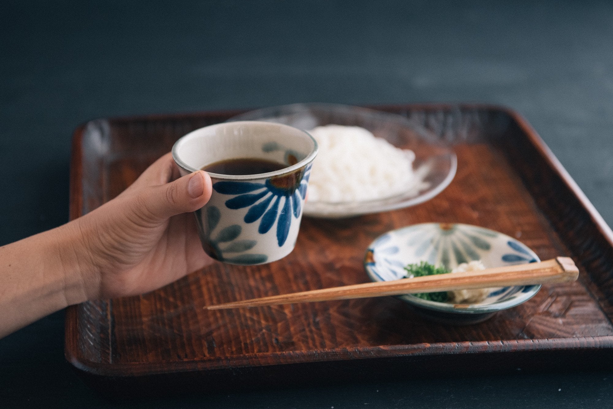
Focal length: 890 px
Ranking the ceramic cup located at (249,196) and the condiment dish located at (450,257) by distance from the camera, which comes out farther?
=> condiment dish
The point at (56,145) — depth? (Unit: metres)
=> 0.785
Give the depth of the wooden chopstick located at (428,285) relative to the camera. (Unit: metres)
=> 0.499
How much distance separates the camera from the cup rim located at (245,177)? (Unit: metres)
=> 0.466
